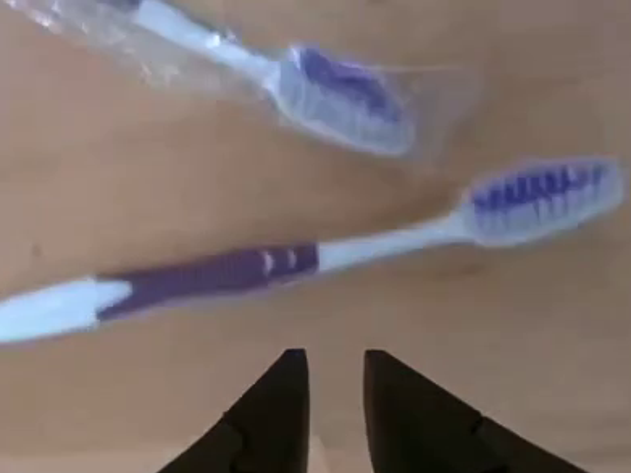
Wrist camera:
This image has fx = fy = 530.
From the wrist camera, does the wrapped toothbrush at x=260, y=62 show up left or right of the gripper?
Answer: Looks like left.
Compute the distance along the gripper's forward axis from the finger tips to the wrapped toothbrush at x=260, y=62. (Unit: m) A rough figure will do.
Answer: Roughly 0.03m ahead of the tips.
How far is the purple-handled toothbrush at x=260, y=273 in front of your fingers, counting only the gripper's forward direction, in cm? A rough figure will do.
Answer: 3cm ahead.
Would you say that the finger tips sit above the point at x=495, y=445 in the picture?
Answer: Yes.
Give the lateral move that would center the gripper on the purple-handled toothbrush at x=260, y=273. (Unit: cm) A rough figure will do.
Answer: Looks like 2cm to the left.
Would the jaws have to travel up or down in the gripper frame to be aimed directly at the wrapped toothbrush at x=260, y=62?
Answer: Move up.
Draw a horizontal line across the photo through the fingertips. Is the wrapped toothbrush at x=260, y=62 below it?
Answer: No.
